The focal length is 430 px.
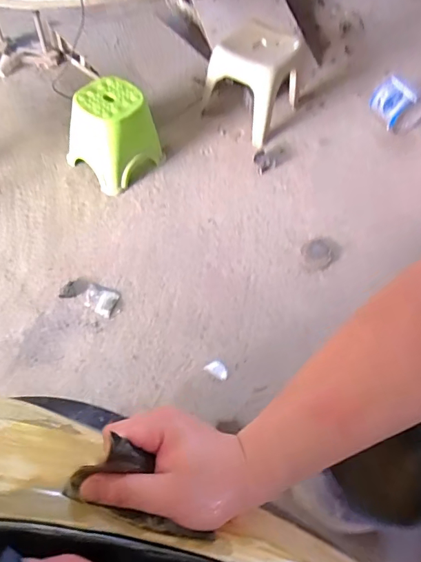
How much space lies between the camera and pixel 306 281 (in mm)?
1501

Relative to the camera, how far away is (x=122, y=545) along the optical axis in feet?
0.935

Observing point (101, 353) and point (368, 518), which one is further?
point (101, 353)

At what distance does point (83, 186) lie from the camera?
1624 mm

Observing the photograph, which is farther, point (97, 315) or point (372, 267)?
point (372, 267)

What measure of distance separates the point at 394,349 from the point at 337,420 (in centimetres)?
7.1

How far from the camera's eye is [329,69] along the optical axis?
2172mm

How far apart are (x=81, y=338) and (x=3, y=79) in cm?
138.4

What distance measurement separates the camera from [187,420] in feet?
1.077

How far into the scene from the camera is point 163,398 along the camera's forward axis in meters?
1.236

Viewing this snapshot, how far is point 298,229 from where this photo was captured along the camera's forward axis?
5.355 ft

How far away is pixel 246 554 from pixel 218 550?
2.2 cm

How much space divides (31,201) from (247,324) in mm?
918

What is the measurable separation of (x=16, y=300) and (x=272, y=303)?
32.73 inches

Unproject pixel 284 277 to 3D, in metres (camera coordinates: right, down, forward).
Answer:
(0.247, -0.010, 1.505)

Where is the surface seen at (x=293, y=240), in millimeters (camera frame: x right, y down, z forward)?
(296, -146, 1609)

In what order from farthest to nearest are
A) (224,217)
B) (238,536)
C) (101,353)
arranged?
(224,217), (101,353), (238,536)

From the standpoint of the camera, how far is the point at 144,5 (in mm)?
2003

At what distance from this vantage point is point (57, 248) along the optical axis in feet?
4.885

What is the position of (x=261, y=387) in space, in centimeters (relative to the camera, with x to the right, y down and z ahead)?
(14.7, 31.4, 128.3)

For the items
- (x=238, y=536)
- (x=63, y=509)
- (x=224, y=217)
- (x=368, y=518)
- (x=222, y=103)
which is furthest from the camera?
(x=222, y=103)

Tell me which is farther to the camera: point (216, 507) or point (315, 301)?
point (315, 301)

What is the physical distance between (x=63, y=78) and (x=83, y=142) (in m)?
0.626
